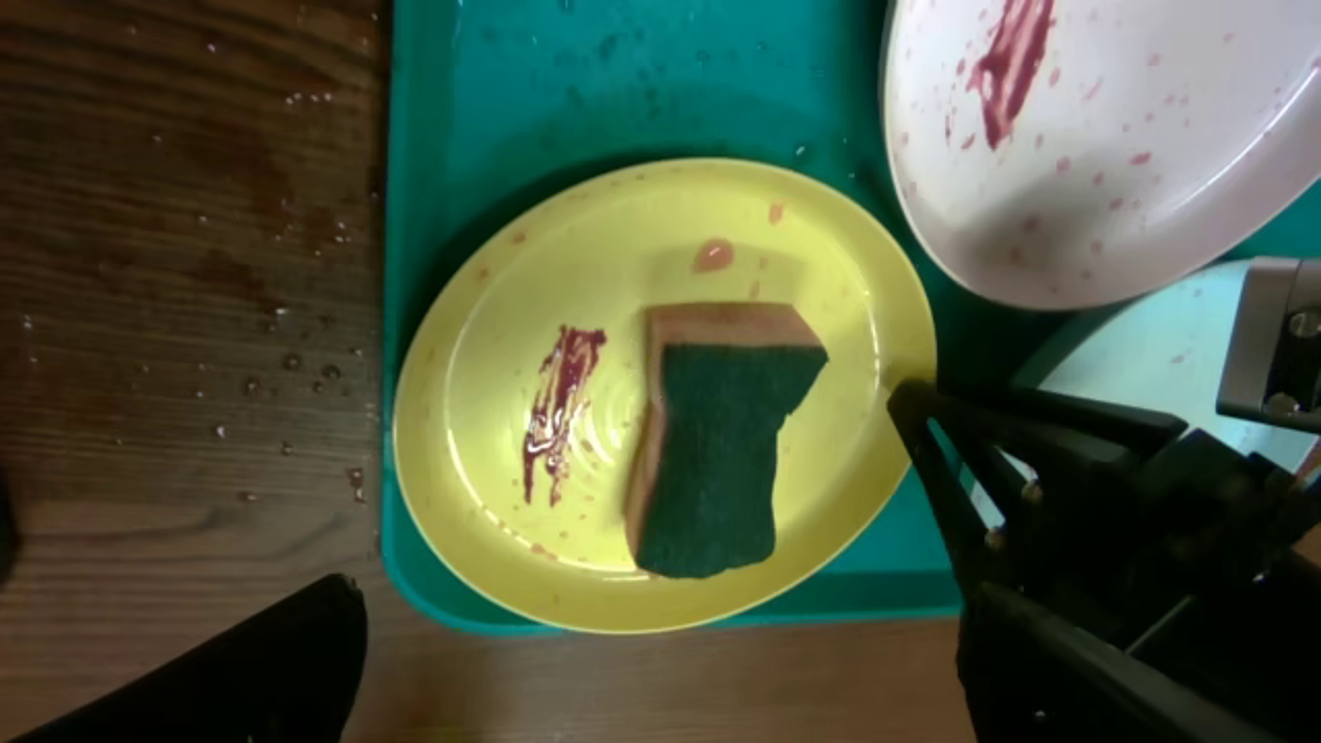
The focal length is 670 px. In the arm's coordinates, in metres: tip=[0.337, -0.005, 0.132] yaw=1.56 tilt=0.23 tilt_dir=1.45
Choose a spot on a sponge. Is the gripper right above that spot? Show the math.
Sponge: pixel (735, 353)
Where the gripper would land: (564, 288)
Gap right in the picture ≈ 0.049 m
Gap up in the picture ≈ -0.015 m
Picture right, in the arm's axes = (cos(yaw), sin(yaw)) = (cos(1.56), sin(1.56)) = (0.011, 1.000)
Picture up, in the arm's axes = (-sin(yaw), cos(yaw)) = (-1.000, 0.011)
Move = gap right × picture right + gap up × picture up = 0.049 × (0.011, 1.000) + (-0.015) × (-1.000, 0.011) = (0.016, 0.049) m
Target = tip + move = (0.337, -0.005) + (0.016, 0.049) = (0.353, 0.044) m
Distance to move = √(0.016² + 0.049²) = 0.052 m
Lined up (within 0.02 m)? 0.052 ≥ 0.02, so no
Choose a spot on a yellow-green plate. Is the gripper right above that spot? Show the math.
Yellow-green plate: pixel (589, 259)
Where the gripper would land: (564, 288)
Gap right in the picture ≈ 0.009 m
Gap up in the picture ≈ 0.009 m
Picture right, in the arm's axes = (cos(yaw), sin(yaw)) = (cos(1.56), sin(1.56)) = (0.011, 1.000)
Picture up, in the arm's axes = (-sin(yaw), cos(yaw)) = (-1.000, 0.011)
Move = gap right × picture right + gap up × picture up = 0.009 × (0.011, 1.000) + 0.009 × (-1.000, 0.011) = (-0.009, 0.009) m
Target = tip + move = (0.337, -0.005) + (-0.009, 0.009) = (0.328, 0.004) m
Distance to move = √((-0.009)² + 0.009²) = 0.013 m
Lined up (within 0.02 m)? 0.013 < 0.02, so yes
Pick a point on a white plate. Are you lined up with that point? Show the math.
White plate: pixel (1158, 151)
Where the gripper would land: (564, 288)
Gap right in the picture ≈ 0.208 m
Gap up in the picture ≈ 0.037 m
Picture right, in the arm's axes = (cos(yaw), sin(yaw)) = (cos(1.56), sin(1.56)) = (0.011, 1.000)
Picture up, in the arm's axes = (-sin(yaw), cos(yaw)) = (-1.000, 0.011)
Move = gap right × picture right + gap up × picture up = 0.208 × (0.011, 1.000) + 0.037 × (-1.000, 0.011) = (-0.035, 0.208) m
Target = tip + move = (0.337, -0.005) + (-0.035, 0.208) = (0.302, 0.203) m
Distance to move = √((-0.035)² + 0.208²) = 0.211 m
Lined up (within 0.02 m)? 0.211 ≥ 0.02, so no
